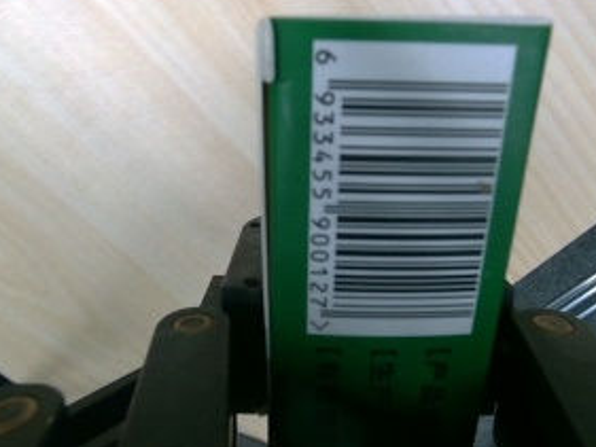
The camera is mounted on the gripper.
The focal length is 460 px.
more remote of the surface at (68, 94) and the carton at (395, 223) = the surface at (68, 94)
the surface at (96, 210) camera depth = 227 mm
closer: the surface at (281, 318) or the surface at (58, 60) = the surface at (281, 318)
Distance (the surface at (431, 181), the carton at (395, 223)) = 7 mm
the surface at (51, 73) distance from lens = 203 mm
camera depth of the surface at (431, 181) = 60 mm
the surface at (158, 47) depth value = 200 mm
